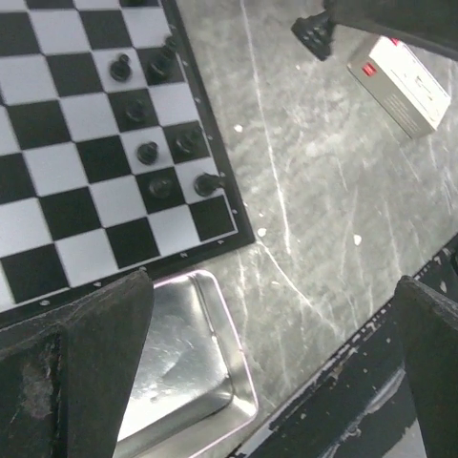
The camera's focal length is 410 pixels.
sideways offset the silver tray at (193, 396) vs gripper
left by 6.8 centimeters

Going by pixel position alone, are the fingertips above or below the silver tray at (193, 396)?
above

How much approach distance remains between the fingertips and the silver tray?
approximately 2.1 centimeters

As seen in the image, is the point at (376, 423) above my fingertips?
no

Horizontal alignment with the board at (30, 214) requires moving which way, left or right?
left

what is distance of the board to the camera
approximately 26.7 centimeters

